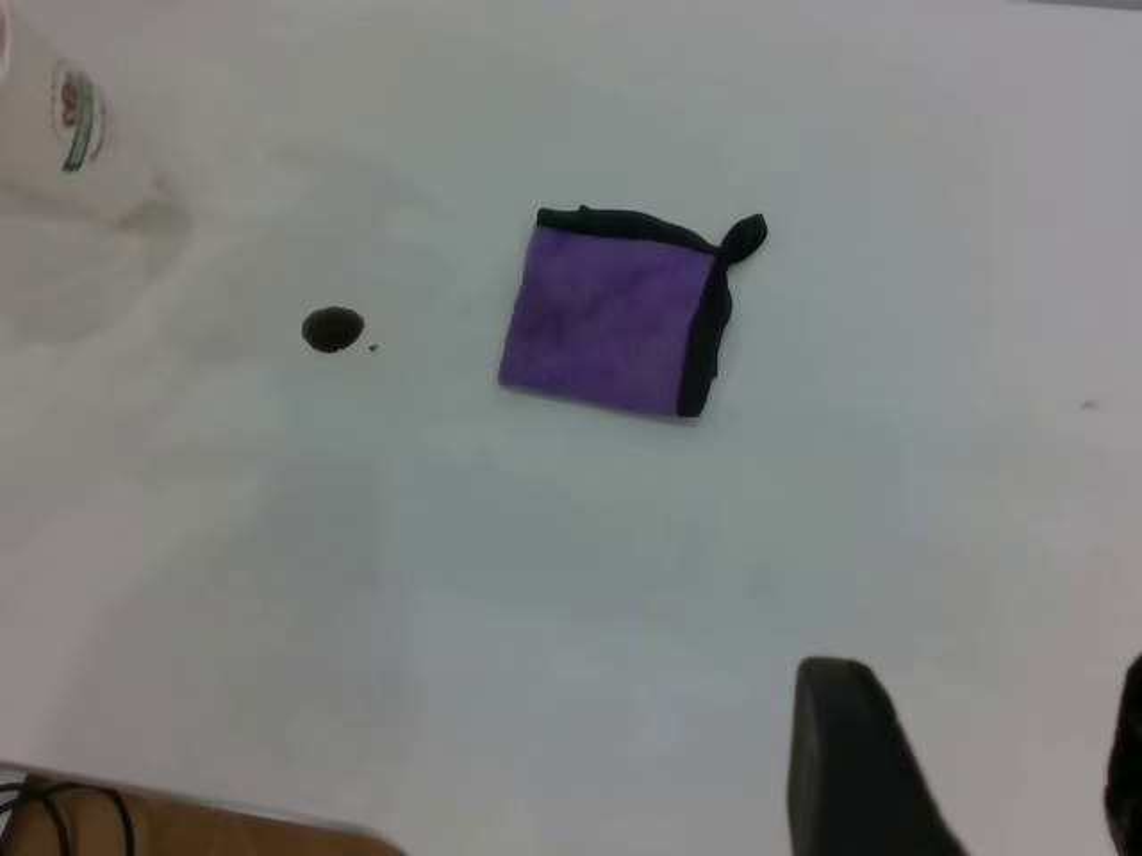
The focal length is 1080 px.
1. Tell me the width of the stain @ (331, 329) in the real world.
around 3.4 cm
